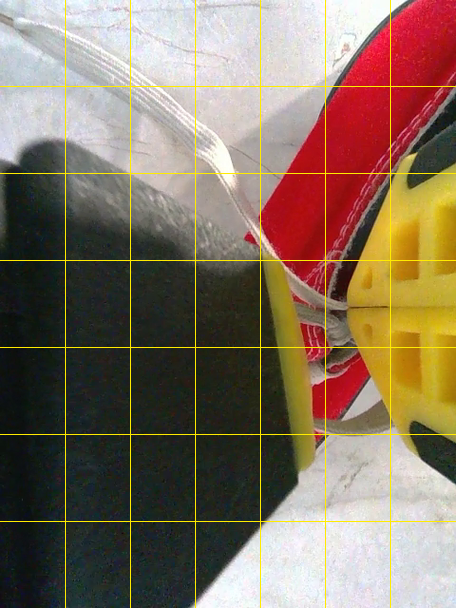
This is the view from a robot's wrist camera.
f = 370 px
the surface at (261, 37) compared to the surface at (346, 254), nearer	The surface at (346, 254)
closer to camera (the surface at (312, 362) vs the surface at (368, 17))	The surface at (312, 362)
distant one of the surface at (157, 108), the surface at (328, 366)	The surface at (157, 108)
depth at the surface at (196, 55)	0.146 m
